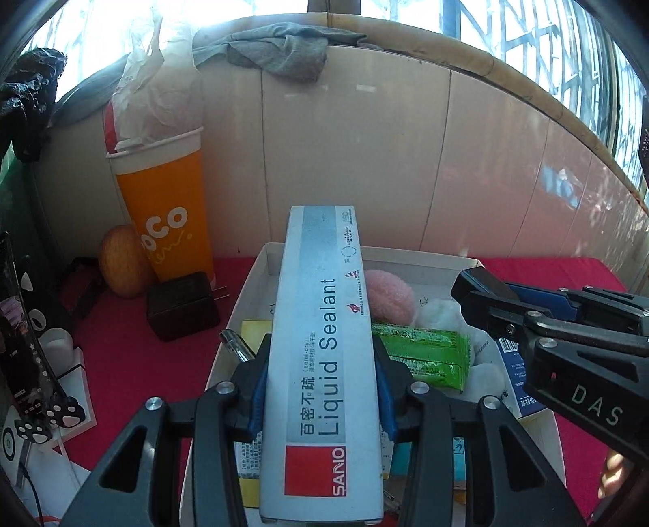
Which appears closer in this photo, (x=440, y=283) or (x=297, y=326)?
(x=297, y=326)

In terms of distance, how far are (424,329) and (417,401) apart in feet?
0.309

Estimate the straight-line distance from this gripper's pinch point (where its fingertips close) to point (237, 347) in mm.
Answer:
48

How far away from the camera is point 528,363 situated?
0.197 feet

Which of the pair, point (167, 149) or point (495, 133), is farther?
point (495, 133)

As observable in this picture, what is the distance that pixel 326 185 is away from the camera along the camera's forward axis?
0.257 metres

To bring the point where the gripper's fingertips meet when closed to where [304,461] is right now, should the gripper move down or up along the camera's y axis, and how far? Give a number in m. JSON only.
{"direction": "down", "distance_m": 0.028}

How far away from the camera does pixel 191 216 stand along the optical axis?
0.613ft

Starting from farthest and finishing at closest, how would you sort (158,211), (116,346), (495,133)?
(495,133) → (116,346) → (158,211)

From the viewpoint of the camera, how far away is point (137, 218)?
16.2 centimetres

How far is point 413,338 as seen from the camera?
153 mm

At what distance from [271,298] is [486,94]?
13.67 inches

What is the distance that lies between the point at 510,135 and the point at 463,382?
31.1cm

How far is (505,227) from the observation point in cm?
30.8

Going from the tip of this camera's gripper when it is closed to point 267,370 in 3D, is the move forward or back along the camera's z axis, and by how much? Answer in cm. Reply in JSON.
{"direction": "back", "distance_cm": 3.9}

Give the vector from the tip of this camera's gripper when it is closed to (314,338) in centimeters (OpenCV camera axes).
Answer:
(-0.2, -0.9, -3.0)

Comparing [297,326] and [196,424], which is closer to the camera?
[196,424]

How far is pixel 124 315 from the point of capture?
0.212m

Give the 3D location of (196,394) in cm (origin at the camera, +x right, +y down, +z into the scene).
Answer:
(-10.1, 9.6, 16.7)

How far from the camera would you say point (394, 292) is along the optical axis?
17.3 centimetres

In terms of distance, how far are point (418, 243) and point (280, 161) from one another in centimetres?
20.4

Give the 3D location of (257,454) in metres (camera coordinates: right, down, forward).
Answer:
(-0.030, 0.085, 0.093)

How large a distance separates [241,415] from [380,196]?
0.849 feet

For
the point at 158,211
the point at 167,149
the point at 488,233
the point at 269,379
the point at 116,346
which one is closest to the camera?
the point at 269,379

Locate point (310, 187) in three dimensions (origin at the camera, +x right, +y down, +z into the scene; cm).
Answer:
(-1.2, -9.3, 25.6)

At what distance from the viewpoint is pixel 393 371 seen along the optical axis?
0.089 m
